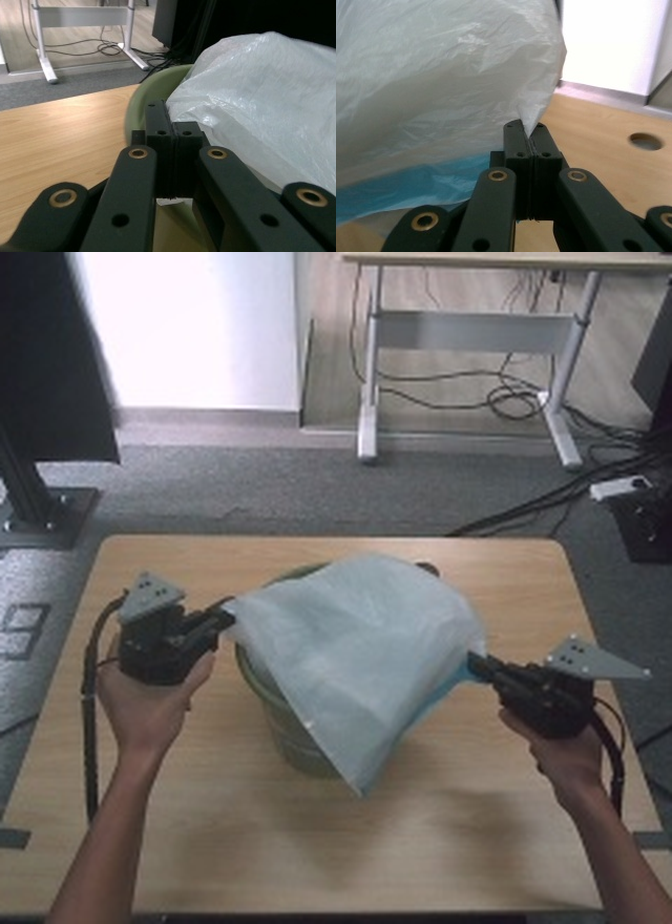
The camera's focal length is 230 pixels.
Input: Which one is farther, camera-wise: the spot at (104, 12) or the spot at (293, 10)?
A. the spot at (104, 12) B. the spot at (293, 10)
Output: A.
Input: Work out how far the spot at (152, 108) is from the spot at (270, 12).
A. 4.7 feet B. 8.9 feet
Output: A.
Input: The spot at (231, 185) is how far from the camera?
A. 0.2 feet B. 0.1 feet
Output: A.
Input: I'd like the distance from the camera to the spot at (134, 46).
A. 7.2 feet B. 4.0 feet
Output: A.
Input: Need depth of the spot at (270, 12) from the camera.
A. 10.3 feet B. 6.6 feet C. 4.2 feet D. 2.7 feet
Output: C.
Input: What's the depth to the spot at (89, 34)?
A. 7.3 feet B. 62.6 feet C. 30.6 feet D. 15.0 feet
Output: A.
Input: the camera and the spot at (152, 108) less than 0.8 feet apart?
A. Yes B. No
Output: A.
